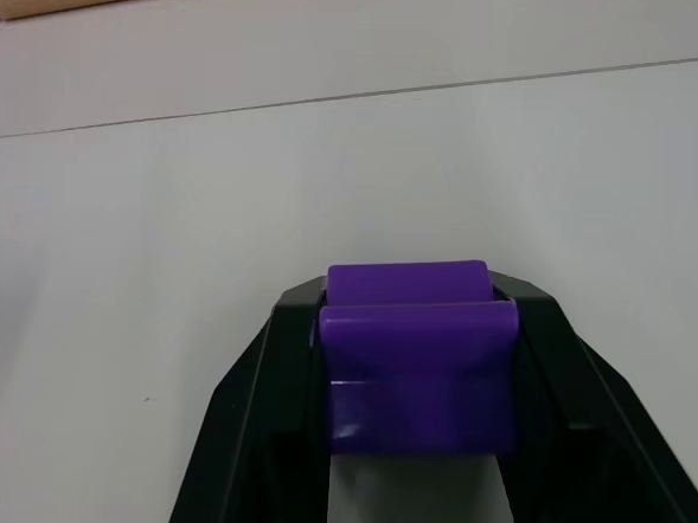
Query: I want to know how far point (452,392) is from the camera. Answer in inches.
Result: 2.8 inches.
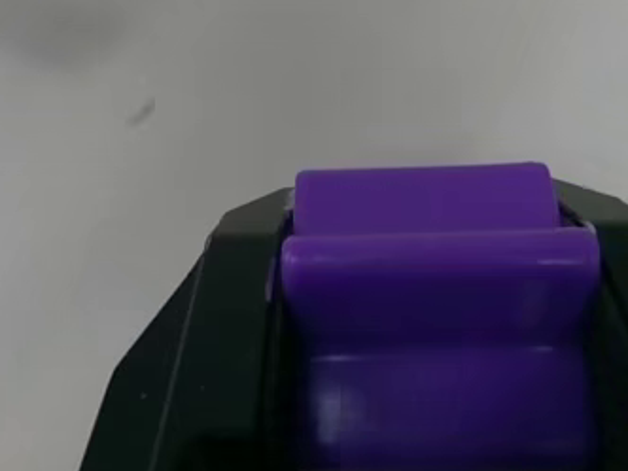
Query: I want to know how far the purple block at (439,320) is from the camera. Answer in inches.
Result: 2.8 inches.
